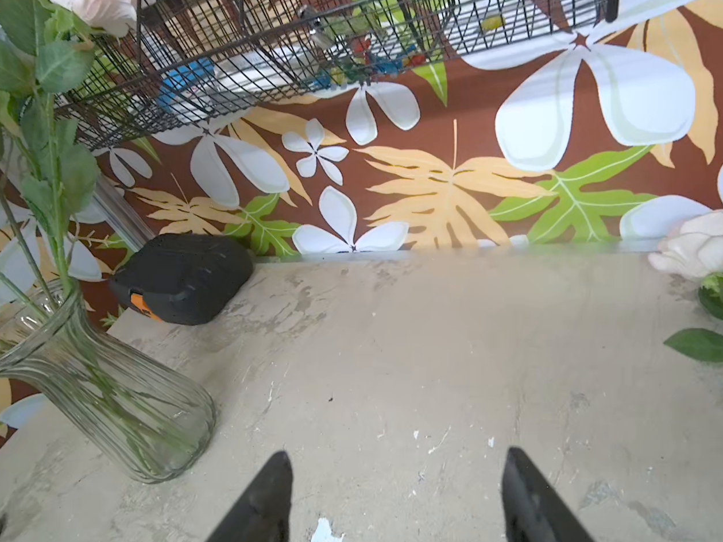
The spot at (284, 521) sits 9 centimeters from the camera.
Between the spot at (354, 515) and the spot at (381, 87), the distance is 41 centimeters.
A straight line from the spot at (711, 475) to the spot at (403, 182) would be 41 centimeters long.
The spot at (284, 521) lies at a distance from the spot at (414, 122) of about 43 centimeters.
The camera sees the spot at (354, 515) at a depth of 35 centimeters.
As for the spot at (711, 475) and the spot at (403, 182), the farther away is the spot at (403, 182).
